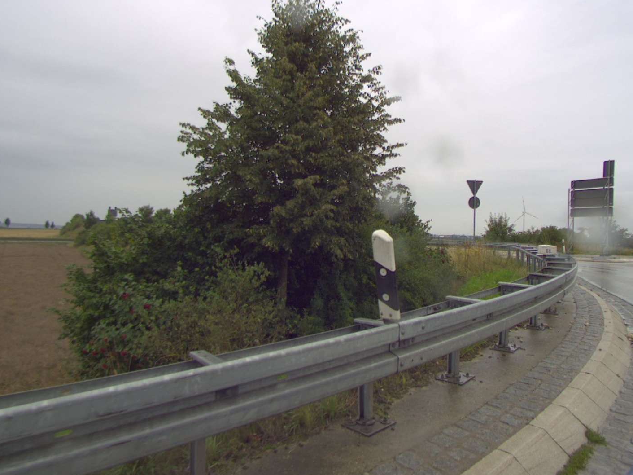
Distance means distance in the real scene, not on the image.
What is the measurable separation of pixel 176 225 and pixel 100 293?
1984 millimetres

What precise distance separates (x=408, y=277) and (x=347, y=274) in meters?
1.41

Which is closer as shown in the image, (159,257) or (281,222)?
(281,222)

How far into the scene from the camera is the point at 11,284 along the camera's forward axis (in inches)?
2409

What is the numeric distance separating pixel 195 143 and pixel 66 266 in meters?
3.87

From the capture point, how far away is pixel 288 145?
8047 mm

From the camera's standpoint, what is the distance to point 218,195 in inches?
330

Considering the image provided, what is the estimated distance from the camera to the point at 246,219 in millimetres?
10197

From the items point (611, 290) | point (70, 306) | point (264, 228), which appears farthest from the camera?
point (611, 290)

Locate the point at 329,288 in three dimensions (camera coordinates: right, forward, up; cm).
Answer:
(28, 992, -108)

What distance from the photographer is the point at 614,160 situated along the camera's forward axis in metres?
25.1

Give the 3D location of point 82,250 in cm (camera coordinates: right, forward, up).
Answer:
(-493, 930, -26)

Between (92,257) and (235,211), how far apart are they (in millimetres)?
3042

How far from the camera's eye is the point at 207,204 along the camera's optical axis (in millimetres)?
9130

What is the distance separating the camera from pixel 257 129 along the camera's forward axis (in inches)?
345

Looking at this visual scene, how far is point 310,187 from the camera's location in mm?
7507

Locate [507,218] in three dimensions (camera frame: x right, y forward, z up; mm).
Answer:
(20414, 48063, 1962)

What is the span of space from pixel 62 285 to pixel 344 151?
5.97m

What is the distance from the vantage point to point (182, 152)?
8190 millimetres

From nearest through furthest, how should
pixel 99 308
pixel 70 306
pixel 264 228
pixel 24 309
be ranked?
1. pixel 264 228
2. pixel 70 306
3. pixel 99 308
4. pixel 24 309

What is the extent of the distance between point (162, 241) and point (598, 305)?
8.49m

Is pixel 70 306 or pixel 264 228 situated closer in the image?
pixel 264 228

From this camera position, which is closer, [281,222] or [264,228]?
[264,228]
